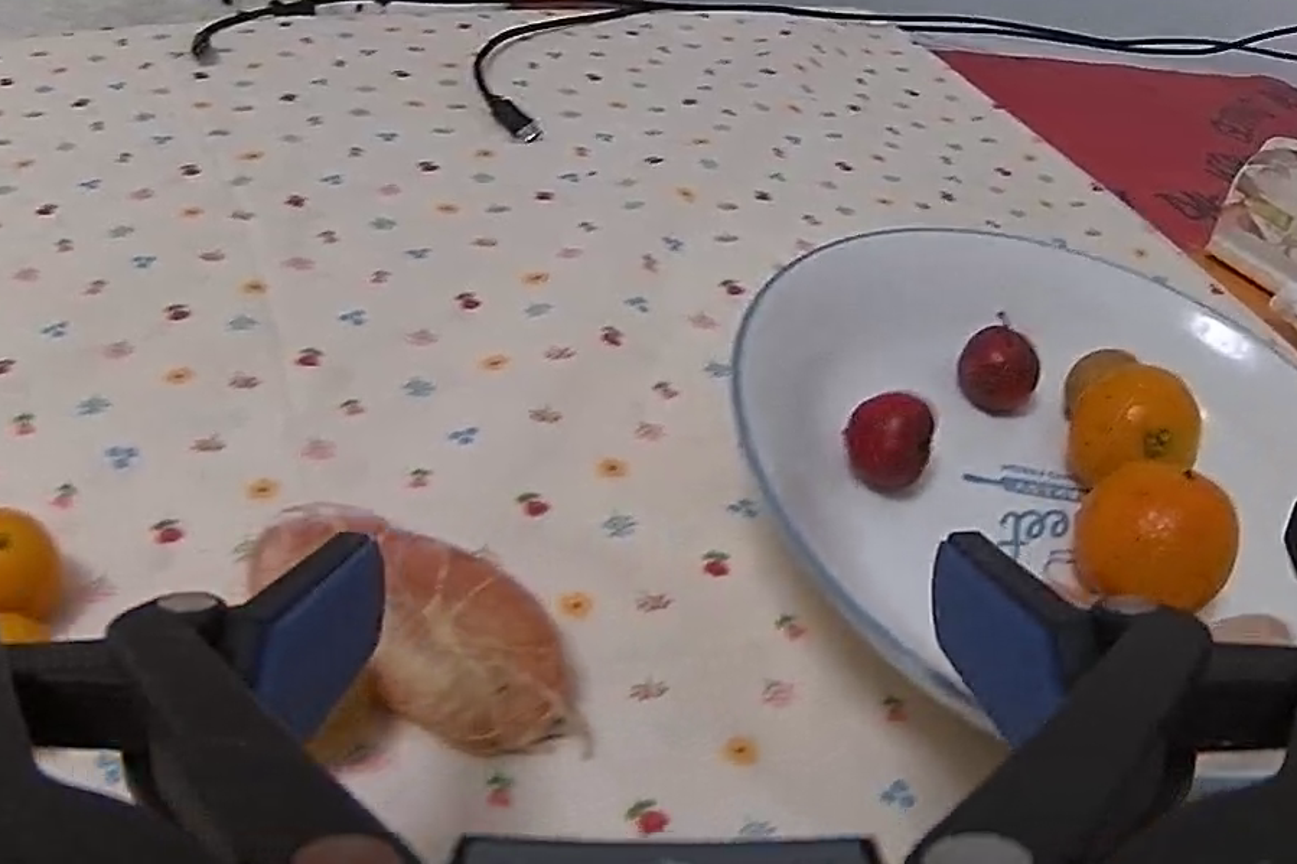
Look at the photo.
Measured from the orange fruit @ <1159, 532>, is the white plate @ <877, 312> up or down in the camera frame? up
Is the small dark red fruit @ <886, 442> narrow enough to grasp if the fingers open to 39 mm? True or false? true
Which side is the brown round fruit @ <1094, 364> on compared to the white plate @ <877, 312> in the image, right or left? right
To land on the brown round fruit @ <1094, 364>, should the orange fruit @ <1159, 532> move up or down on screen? up
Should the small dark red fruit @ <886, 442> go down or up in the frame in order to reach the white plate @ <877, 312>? up
